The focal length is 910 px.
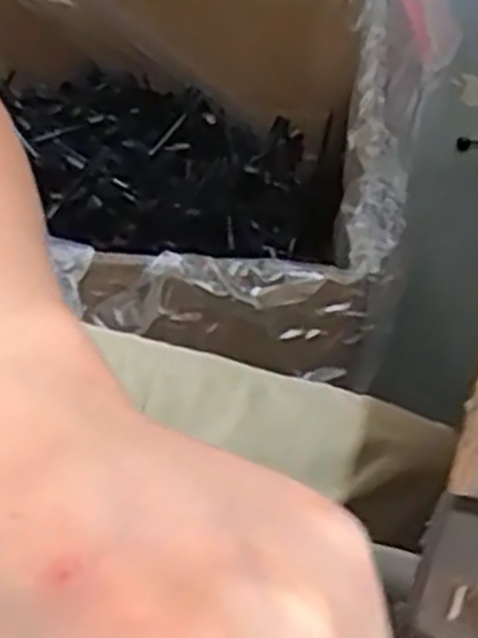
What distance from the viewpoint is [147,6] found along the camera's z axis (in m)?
0.78

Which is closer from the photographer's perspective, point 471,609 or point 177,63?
point 471,609

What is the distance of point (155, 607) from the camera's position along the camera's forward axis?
0.364 feet

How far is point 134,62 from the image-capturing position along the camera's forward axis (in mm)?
845

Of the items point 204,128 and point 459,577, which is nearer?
point 459,577

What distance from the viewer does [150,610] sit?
4.35 inches

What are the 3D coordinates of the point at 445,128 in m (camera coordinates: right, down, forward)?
(0.285, -0.265, 1.231)

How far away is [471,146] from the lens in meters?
1.22

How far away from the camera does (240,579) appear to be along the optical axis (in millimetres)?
115

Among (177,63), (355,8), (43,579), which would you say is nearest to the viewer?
(43,579)

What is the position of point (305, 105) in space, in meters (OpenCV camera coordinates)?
(0.063, -0.201, 0.846)

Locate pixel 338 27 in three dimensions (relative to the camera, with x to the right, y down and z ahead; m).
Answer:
(0.085, -0.249, 0.763)

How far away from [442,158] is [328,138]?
42.4cm

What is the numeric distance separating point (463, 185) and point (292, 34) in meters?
0.52

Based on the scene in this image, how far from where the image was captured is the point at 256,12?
775 mm

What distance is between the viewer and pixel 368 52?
70.5 cm

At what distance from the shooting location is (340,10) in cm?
75.1

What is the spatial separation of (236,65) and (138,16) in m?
0.10

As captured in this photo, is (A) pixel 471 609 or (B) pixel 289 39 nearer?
(A) pixel 471 609

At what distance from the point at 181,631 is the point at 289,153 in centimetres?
80.7

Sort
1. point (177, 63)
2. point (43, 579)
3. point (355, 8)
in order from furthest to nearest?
point (177, 63)
point (355, 8)
point (43, 579)

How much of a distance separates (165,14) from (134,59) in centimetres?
6.8
